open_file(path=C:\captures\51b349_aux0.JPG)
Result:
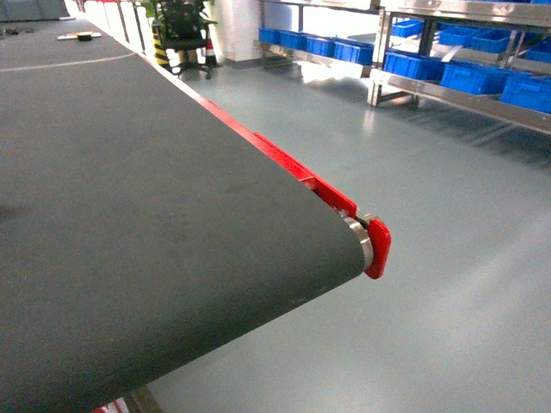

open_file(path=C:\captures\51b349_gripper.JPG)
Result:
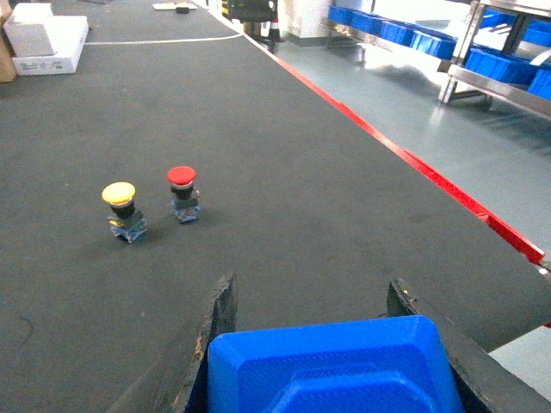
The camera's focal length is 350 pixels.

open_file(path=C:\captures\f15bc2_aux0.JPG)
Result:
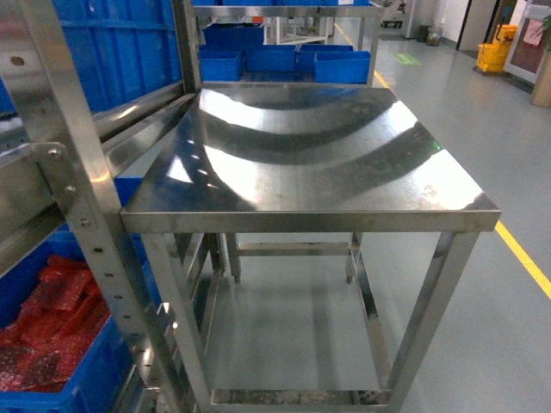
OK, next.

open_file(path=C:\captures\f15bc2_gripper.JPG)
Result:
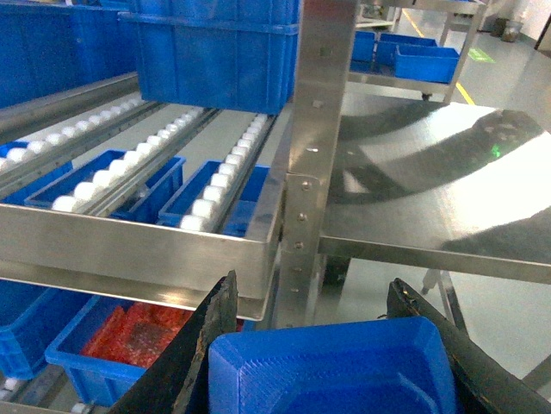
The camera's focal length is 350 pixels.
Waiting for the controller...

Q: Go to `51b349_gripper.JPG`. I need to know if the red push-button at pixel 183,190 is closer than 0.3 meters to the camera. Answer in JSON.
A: {"result": false}
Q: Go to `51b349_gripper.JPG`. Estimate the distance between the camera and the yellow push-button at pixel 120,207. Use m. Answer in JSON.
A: {"result_m": 0.444}
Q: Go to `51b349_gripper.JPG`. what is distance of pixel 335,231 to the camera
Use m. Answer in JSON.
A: {"result_m": 0.526}
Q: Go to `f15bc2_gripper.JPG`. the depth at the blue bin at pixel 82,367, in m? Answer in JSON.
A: {"result_m": 0.611}
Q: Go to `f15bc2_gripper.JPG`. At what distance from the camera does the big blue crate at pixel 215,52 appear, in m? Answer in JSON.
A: {"result_m": 0.680}
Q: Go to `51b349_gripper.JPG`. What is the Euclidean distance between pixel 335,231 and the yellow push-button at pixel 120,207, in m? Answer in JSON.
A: {"result_m": 0.299}
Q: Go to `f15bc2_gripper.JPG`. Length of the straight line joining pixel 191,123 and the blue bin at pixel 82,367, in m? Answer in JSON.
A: {"result_m": 0.488}
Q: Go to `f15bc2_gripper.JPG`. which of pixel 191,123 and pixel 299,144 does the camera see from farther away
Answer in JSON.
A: {"result": "pixel 191,123"}
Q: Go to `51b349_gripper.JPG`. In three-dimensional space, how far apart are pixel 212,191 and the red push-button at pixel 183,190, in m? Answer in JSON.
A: {"result_m": 0.103}
